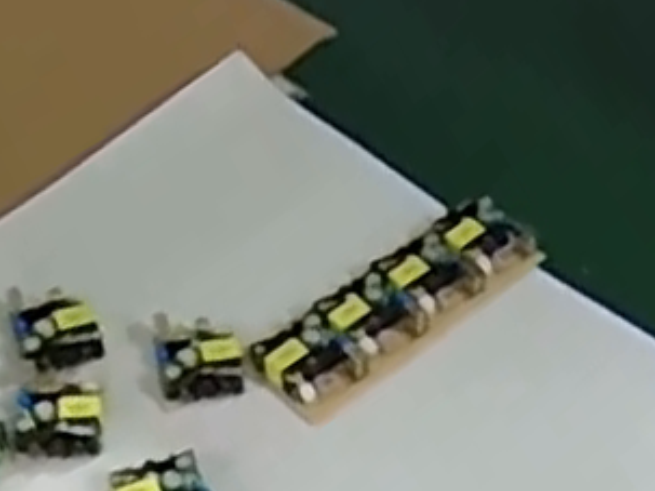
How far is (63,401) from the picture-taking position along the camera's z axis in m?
0.55

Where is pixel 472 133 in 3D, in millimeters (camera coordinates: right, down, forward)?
(80, -62, 774)

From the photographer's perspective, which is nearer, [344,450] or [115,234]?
[344,450]

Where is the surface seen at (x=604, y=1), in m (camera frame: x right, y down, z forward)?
(0.145, -0.128, 0.737)

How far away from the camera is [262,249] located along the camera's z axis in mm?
617

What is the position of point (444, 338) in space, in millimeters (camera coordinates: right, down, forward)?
(49, 39, 589)

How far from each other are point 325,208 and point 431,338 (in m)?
0.08

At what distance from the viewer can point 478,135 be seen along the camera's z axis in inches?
30.51

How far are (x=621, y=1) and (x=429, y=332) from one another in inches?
9.66

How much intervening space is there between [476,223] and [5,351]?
0.21m

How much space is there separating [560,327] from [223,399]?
0.15 meters

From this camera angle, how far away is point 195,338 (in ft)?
1.88

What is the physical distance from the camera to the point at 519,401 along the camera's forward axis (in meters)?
0.57

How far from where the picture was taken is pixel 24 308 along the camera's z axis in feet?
1.94

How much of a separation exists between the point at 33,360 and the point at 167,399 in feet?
0.18

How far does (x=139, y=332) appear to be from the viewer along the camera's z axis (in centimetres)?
58.2

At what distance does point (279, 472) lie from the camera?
1.814ft

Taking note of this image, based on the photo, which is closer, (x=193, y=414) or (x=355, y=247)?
(x=193, y=414)

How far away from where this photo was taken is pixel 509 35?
0.77 m

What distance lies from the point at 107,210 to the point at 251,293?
2.85 inches
